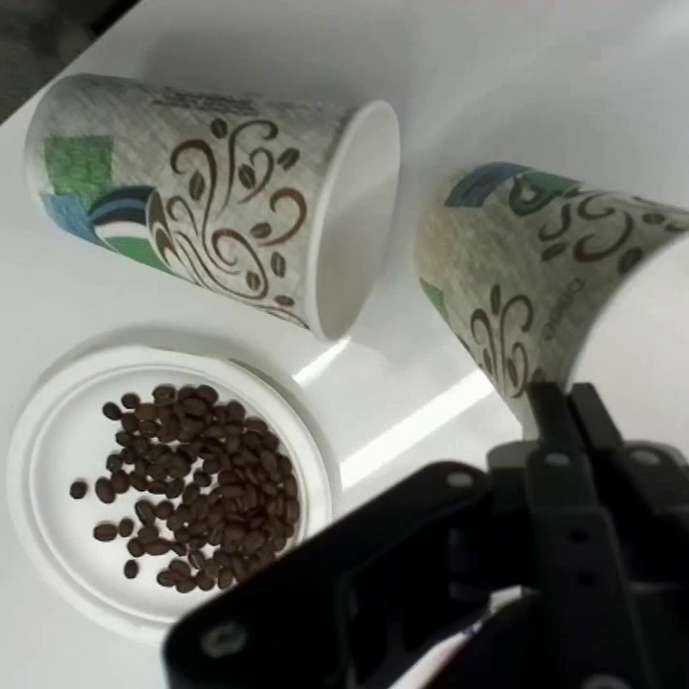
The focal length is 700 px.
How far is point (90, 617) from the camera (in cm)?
33.6
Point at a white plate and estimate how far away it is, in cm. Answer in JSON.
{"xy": [64, 429], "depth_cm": 32.3}
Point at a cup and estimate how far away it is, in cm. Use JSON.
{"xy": [230, 188], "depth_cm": 21.2}
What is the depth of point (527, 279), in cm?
19.1
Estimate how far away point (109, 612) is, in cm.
33.8
